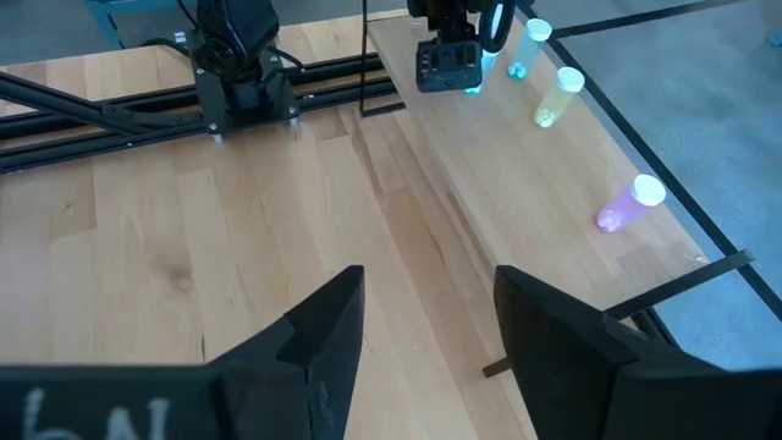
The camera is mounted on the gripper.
Relative to my fingers, the bottle near 642,196 is on my right.
The approach depth from the fingertips to the bottle near 642,196 is about 20.1 centimetres.
